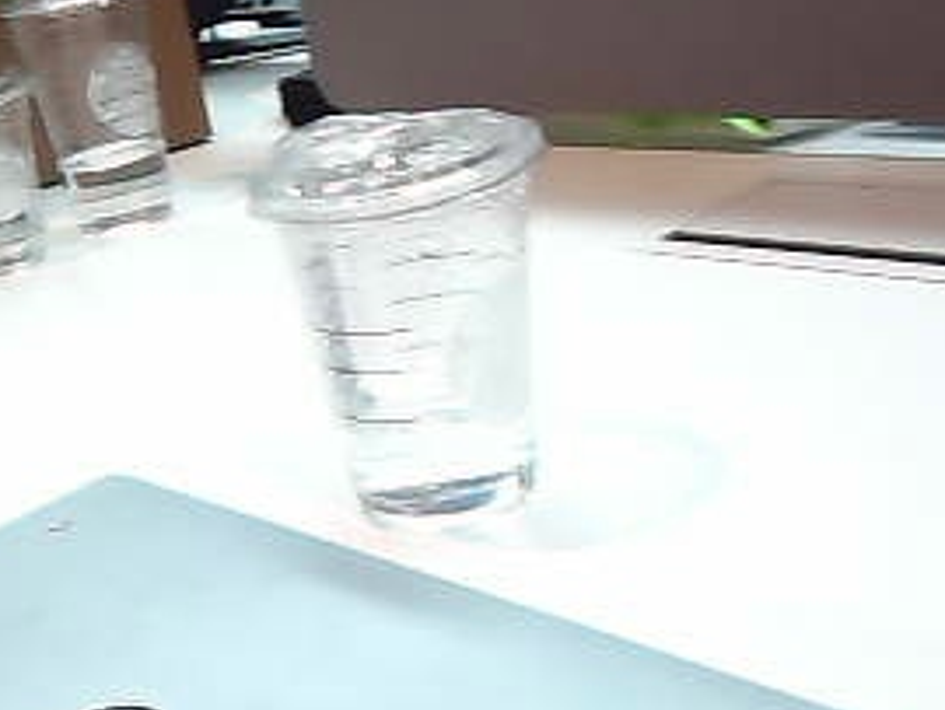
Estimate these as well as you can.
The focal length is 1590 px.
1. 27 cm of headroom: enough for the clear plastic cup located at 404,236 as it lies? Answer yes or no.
Yes.
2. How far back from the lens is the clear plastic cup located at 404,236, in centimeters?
48.1
